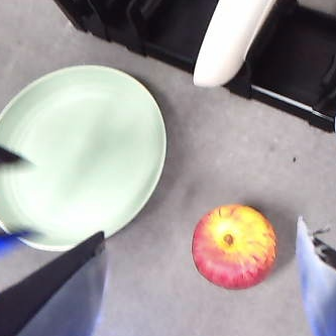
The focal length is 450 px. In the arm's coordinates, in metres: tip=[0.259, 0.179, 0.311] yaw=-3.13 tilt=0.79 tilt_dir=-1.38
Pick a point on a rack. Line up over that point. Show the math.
Rack: pixel (178, 16)
Spot straight below the gripper: (257, 315)
Offset right in the image ≈ -0.078 m
Offset up in the image ≈ 0.320 m
Image right, in the arm's axes = (cos(yaw), sin(yaw)) = (cos(-3.13), sin(-3.13)) = (-1.000, -0.012)
Image up, in the arm's axes = (-sin(yaw), cos(yaw)) = (0.012, -1.000)
Move = offset right × image right + offset up × image up = -0.078 × (-1.000, -0.012) + 0.320 × (0.012, -1.000) = (0.082, -0.319) m
Target = tip + move = (0.259, 0.179) + (0.082, -0.319) = (0.341, -0.140) m
Distance to move = √(0.082² + (-0.319)²) = 0.329 m
Lined up to begin with (within 0.02 m)? 0.329 ≥ 0.02, so no
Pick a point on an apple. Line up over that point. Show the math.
Apple: pixel (235, 244)
Spot straight below the gripper: (257, 315)
Offset right in the image ≈ -0.013 m
Offset up in the image ≈ 0.050 m
Image right, in the arm's axes = (cos(yaw), sin(yaw)) = (cos(-3.13), sin(-3.13)) = (-1.000, -0.012)
Image up, in the arm's axes = (-sin(yaw), cos(yaw)) = (0.012, -1.000)
Move = offset right × image right + offset up × image up = -0.013 × (-1.000, -0.012) + 0.050 × (0.012, -1.000) = (0.014, -0.050) m
Target = tip + move = (0.259, 0.179) + (0.014, -0.050) = (0.273, 0.129) m
Distance to move = √(0.014² + (-0.050)²) = 0.052 m
Lined up to begin with (within 0.02 m)? 0.052 ≥ 0.02, so no
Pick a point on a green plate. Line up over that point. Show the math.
Green plate: pixel (78, 152)
Spot straight below the gripper: (257, 315)
Offset right in the image ≈ -0.185 m
Offset up in the image ≈ 0.163 m
Image right, in the arm's axes = (cos(yaw), sin(yaw)) = (cos(-3.13), sin(-3.13)) = (-1.000, -0.012)
Image up, in the arm's axes = (-sin(yaw), cos(yaw)) = (0.012, -1.000)
Move = offset right × image right + offset up × image up = -0.185 × (-1.000, -0.012) + 0.163 × (0.012, -1.000) = (0.187, -0.161) m
Target = tip + move = (0.259, 0.179) + (0.187, -0.161) = (0.446, 0.018) m
Distance to move = √(0.187² + (-0.161)²) = 0.247 m
Lined up to begin with (within 0.02 m)? 0.247 ≥ 0.02, so no
